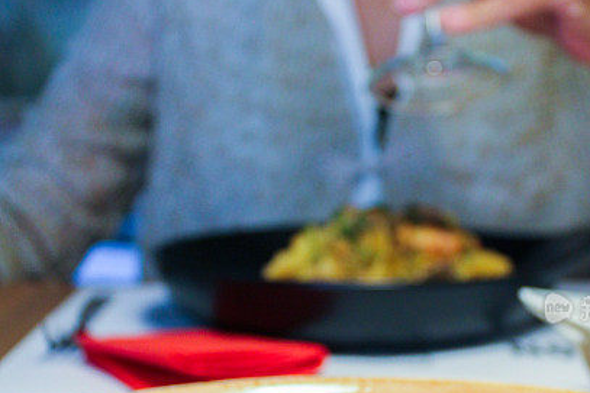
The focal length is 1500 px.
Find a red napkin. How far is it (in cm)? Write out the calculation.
Position in the image: (196, 357)
Edges: (86, 357), (326, 354)
Apparent size = sqrt((326 - 86)^2 + (357 - 354)^2) = 240 px
True size: about 14.0 cm
Depth = focal length * true size / apparent size = 1500 * 14.0 / 240 = 87.5 cm
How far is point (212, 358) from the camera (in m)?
0.866
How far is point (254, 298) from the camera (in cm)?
91.1
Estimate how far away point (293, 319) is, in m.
0.914
